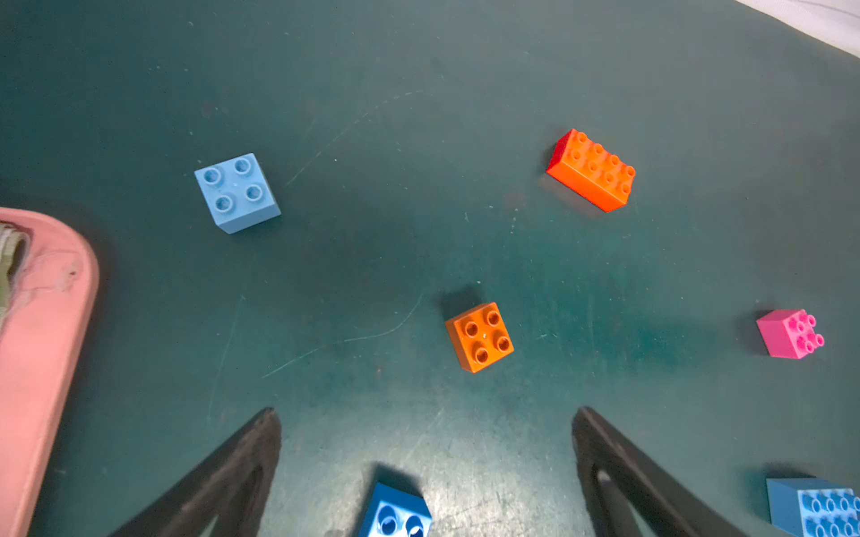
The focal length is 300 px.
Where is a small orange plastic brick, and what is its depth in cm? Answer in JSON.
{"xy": [479, 337], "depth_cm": 18.5}
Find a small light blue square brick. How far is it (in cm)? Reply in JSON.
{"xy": [237, 193], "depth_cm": 17.1}
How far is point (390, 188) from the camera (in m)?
0.208
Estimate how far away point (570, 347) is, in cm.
21.9
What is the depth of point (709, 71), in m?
0.315
